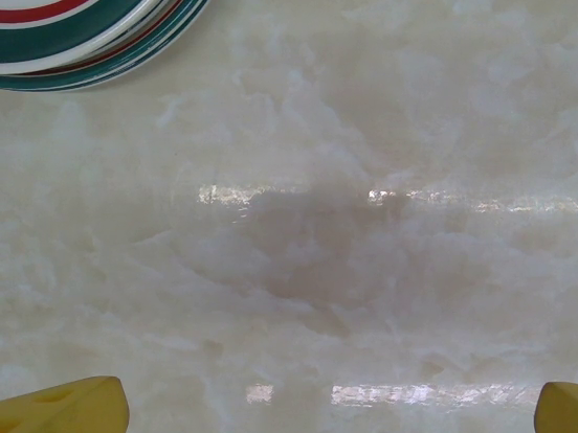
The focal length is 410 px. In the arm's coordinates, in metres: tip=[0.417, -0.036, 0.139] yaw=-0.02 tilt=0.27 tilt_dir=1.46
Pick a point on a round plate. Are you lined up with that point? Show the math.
Round plate: pixel (49, 45)
Where the gripper would land: (325, 271)
Offset right in the picture: about -0.106 m
Offset up in the picture: about 0.098 m
Picture right, in the arm's axes = (cos(yaw), sin(yaw)) = (cos(-0.02), sin(-0.02)) = (1.000, -0.020)
Picture up, in the arm's axes = (-sin(yaw), cos(yaw)) = (0.020, 1.000)
Move = offset right * picture right + offset up * picture up = -0.106 * (1.000, -0.020) + 0.098 * (0.020, 1.000) = (-0.104, 0.100) m
New position = tip + move = (0.417, -0.036) + (-0.104, 0.100) = (0.313, 0.064) m
Length of the move = sqrt((-0.104)^2 + 0.100^2) = 0.144 m
Lined up (within 0.02 m)? 0.144 >= 0.02, so no
